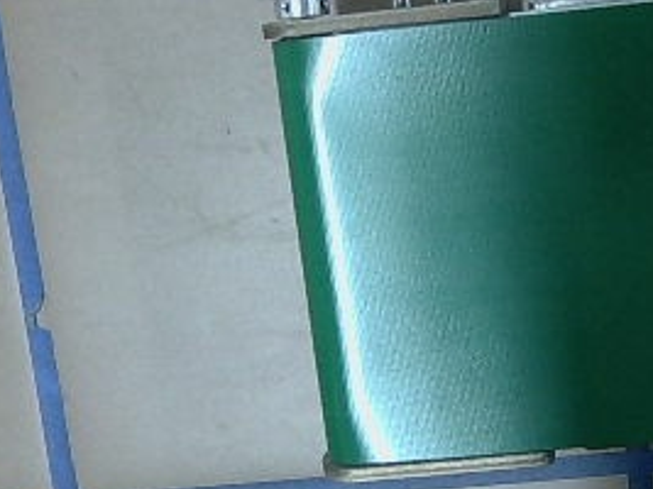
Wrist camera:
Q: In terms of distance from the camera, does the spot at pixel column 375, row 355 exceed the spot at pixel column 191, row 414? Yes or no?
A: no
Q: Identify whichever of the spot at pixel column 91, row 443 and the spot at pixel column 377, row 272 lies farther from the camera.
A: the spot at pixel column 91, row 443
Q: Quick one: depth of the spot at pixel column 529, row 311 (cm)? Round it.
A: 38 centimeters
Q: Can you tell how far the spot at pixel column 461, row 167 is from the camera (cm)? Round it.
A: 38 centimeters
Q: From the viewpoint of this shot, is the spot at pixel column 431, row 358 under 16 centimeters away? Yes or no?
A: no
Q: Let me check the distance from the spot at pixel column 375, row 355 to the spot at pixel column 377, row 272. (in cm) Round it.
A: 3 centimeters
